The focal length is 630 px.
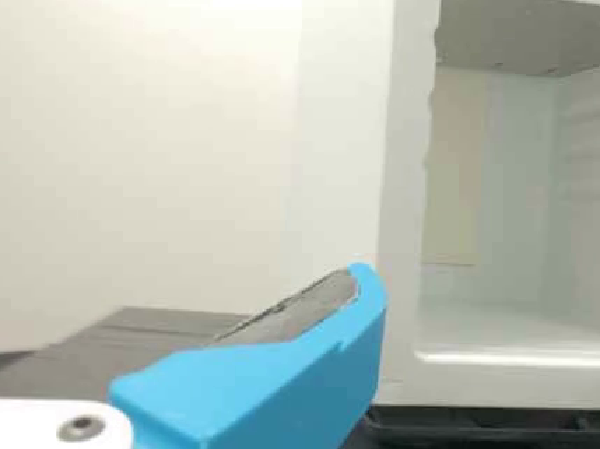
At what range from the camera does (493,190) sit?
742 millimetres

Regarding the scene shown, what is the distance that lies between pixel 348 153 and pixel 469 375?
190 mm

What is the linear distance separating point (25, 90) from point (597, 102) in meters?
1.030

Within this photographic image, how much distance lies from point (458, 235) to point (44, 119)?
882 millimetres

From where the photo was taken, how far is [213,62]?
1.225 m

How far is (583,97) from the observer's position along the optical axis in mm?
699

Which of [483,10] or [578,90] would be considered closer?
[483,10]

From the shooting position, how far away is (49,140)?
1.233m

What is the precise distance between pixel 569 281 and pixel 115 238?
84.1 cm

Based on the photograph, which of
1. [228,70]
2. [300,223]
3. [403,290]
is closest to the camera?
[403,290]

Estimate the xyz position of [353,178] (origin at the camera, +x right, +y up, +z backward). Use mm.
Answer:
(41, 36, -491)

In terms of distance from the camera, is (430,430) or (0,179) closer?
(430,430)

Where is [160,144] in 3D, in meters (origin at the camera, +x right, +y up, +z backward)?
(-0.276, 0.157, -1.230)

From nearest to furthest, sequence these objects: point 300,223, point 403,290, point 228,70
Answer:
point 403,290, point 300,223, point 228,70

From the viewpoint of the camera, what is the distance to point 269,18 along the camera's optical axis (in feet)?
4.006

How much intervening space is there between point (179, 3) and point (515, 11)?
0.863 metres

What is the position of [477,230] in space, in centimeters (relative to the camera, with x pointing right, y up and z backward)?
(20.4, -0.6, -73.5)

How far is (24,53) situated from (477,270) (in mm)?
977

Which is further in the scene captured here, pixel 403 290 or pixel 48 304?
pixel 48 304

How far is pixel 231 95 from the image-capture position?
1227mm

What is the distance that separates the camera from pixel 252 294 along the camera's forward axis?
1236mm

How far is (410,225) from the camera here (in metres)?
0.434

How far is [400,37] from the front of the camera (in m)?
0.422
